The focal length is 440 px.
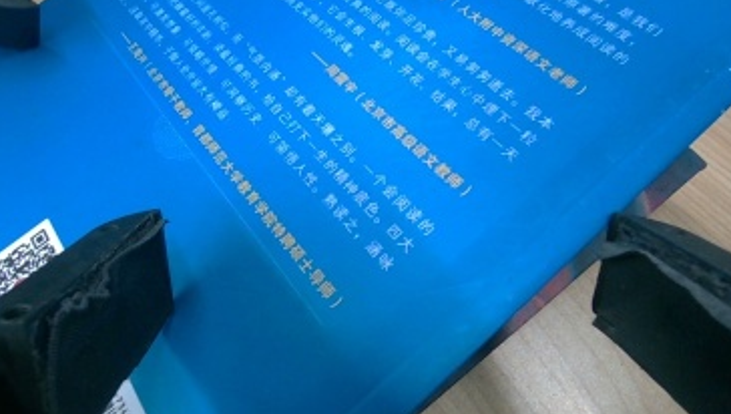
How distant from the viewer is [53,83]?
131 mm

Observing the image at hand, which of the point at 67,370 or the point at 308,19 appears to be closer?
the point at 67,370

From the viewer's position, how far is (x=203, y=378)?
3.23 inches

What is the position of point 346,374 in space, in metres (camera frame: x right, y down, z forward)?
(-0.004, 0.032, 0.085)

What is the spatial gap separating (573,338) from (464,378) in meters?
0.045

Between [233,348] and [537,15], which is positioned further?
[537,15]

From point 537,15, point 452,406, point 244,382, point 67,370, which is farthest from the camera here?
point 452,406

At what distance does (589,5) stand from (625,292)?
7.8 cm

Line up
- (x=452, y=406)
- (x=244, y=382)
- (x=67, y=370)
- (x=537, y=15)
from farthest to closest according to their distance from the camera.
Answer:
(x=452, y=406), (x=537, y=15), (x=244, y=382), (x=67, y=370)

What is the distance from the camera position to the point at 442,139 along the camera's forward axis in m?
0.094

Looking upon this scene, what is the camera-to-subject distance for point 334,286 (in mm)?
83

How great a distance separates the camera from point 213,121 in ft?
0.391

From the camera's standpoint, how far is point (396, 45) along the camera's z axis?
0.119m

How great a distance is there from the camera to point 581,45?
4.29 inches

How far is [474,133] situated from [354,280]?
0.131 ft

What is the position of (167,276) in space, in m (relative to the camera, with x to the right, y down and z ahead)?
(-0.038, 0.013, 0.082)

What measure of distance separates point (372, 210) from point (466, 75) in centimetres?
4.7

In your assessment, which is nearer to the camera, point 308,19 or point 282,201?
point 282,201

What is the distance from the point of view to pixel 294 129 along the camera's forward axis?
112mm

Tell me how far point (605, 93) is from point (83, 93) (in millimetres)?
142

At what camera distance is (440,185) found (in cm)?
8.8

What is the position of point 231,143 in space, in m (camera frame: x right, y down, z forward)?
(-0.036, -0.017, 0.114)
